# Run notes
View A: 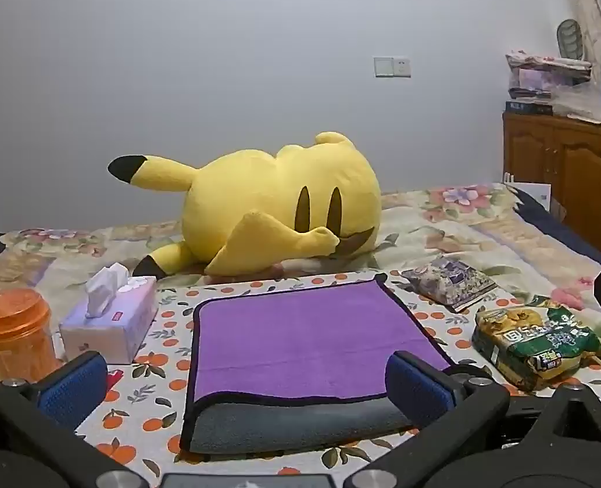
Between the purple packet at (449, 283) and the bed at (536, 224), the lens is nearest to the purple packet.
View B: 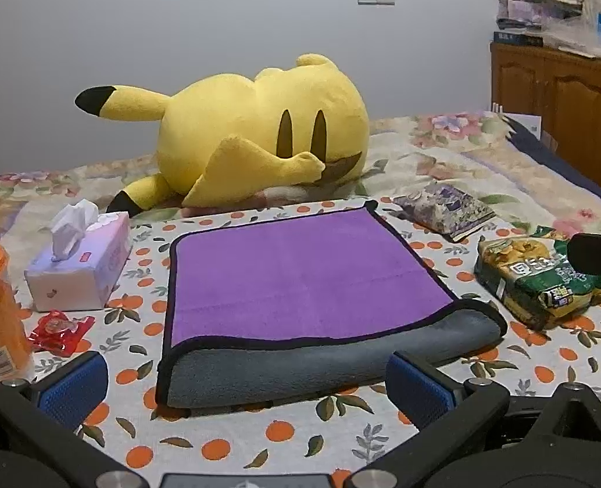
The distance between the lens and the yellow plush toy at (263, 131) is 71.5 cm.
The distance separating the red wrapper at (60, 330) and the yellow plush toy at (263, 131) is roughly 46.9 cm.
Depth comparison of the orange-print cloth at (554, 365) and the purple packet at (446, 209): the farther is the purple packet.
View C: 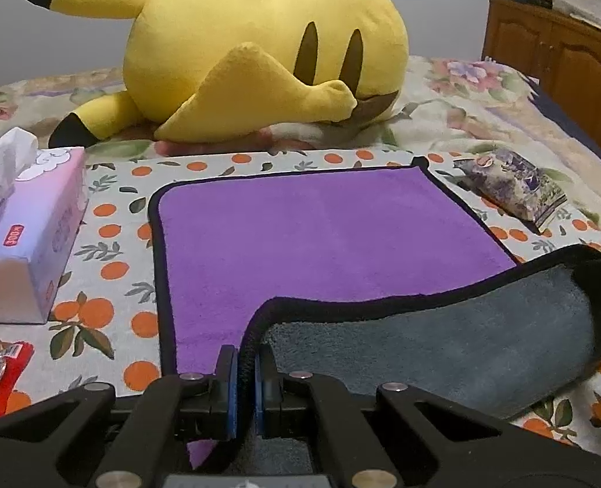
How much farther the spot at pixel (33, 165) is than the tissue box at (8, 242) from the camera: 7.5 cm.
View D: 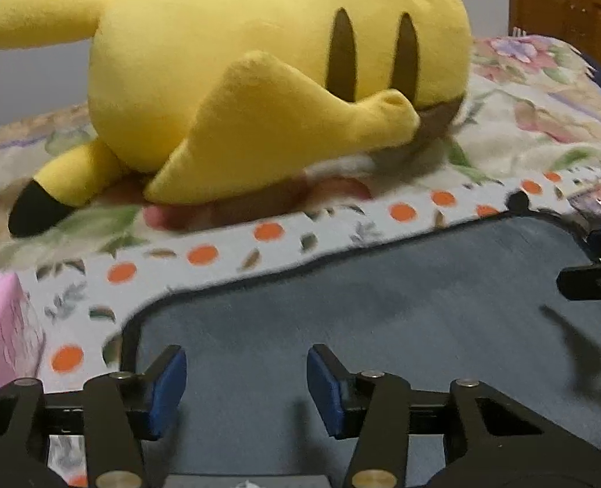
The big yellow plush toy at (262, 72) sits 25.3 cm from the camera.
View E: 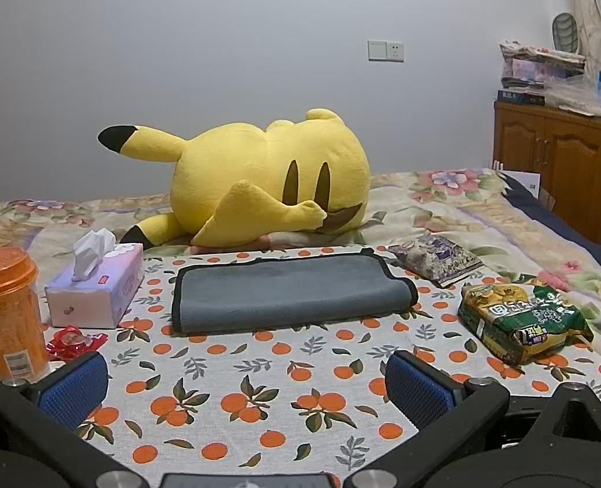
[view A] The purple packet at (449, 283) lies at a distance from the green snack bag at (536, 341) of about 20.3 cm.
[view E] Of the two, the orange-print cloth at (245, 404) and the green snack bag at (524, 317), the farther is the green snack bag.
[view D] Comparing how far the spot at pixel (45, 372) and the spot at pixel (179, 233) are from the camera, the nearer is the spot at pixel (45, 372).
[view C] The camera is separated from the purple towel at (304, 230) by 34.9 cm.
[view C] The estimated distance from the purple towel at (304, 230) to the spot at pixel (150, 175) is 17.1 cm.
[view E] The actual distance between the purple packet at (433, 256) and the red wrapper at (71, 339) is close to 51.0 cm.
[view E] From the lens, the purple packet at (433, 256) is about 63.4 cm away.
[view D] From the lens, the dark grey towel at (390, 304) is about 23.1 cm away.
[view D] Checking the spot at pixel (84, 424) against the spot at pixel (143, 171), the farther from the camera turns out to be the spot at pixel (143, 171).
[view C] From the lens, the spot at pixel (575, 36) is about 121.0 cm away.
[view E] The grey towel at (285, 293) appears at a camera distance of 54.5 cm.
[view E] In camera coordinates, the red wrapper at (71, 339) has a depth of 42.7 cm.
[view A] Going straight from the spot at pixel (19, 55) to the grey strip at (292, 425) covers 196.3 cm.
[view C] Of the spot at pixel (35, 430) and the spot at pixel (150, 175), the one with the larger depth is the spot at pixel (150, 175).
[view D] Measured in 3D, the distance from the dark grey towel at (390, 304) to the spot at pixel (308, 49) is 22.9 cm.
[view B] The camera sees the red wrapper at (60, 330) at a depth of 38.2 cm.
